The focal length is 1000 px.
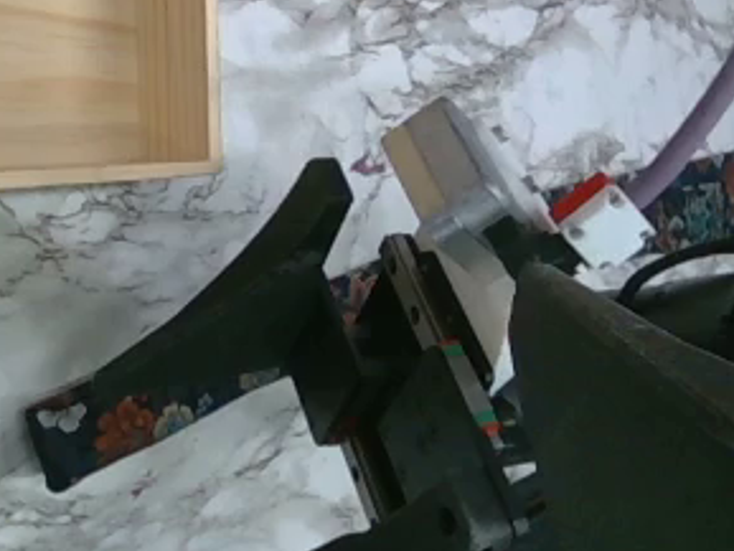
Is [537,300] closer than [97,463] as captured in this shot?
Yes

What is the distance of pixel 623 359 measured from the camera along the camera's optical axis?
0.344 feet

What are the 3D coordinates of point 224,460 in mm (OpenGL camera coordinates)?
(-68, -87, -477)

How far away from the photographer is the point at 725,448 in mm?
84

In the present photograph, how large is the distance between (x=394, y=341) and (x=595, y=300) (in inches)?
8.86

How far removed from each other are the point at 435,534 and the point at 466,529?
11 millimetres

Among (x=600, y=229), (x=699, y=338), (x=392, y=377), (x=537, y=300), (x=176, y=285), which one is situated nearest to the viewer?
(x=537, y=300)

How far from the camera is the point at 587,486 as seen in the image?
0.12m

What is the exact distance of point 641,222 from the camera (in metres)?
0.26

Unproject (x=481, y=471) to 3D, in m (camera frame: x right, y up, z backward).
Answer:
(0.030, -0.053, -0.284)

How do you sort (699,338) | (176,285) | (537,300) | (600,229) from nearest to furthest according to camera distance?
1. (537,300)
2. (600,229)
3. (699,338)
4. (176,285)

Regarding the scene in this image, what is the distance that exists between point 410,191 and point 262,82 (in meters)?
0.22

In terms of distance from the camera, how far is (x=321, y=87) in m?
0.51

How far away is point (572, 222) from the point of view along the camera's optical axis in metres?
0.26

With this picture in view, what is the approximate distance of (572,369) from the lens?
12.2 cm

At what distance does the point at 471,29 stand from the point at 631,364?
52.1 cm

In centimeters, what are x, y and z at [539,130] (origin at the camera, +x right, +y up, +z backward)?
(11.2, 9.6, -66.3)

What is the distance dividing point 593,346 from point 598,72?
63.6cm

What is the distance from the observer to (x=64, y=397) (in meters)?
0.39

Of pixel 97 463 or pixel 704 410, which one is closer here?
pixel 704 410

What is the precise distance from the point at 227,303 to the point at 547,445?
0.23 metres

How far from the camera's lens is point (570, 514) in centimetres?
12.6
